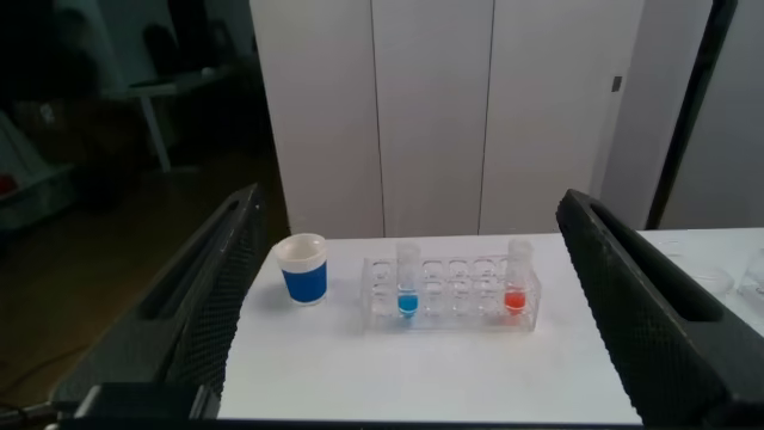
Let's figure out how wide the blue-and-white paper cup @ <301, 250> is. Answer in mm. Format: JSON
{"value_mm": 65}

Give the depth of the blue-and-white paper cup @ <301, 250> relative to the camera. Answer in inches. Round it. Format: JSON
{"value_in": 24}

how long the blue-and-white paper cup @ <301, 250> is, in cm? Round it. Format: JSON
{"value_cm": 11}

